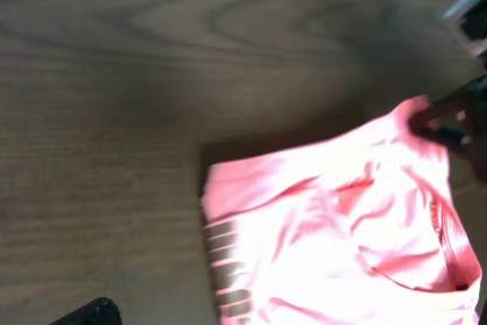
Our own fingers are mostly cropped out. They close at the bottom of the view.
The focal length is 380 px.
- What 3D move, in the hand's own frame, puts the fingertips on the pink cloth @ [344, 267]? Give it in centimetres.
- It's 4.6 cm to the right, 14.1 cm down and 19.3 cm forward in the gripper's frame.
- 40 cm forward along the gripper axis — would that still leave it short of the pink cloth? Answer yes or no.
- No.
